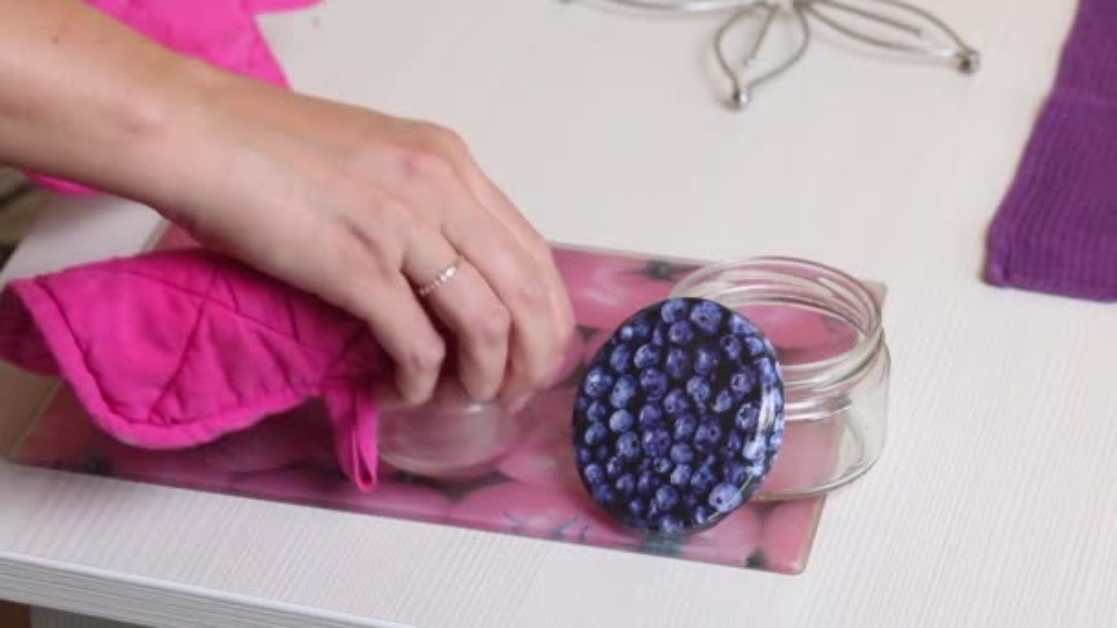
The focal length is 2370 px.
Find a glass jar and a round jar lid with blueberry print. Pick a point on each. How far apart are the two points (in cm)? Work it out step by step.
Glass jar: at (812, 364), depth ~ 83.5 cm
Round jar lid with blueberry print: at (678, 417), depth ~ 81.8 cm
Gap across the image ~ 5.1 cm
Depth gap = 83.5 - 81.8 = 1.7 cm
Straight-line distance = sqrt(gap across the image**2 + depth gap**2) = sqrt(5.1**2 + 1.7**2) = 5.4 cm
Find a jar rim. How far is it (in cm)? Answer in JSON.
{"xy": [807, 294], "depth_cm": 88.4}
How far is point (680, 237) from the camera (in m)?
0.929
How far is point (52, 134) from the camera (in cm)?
79.9
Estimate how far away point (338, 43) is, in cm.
105.2
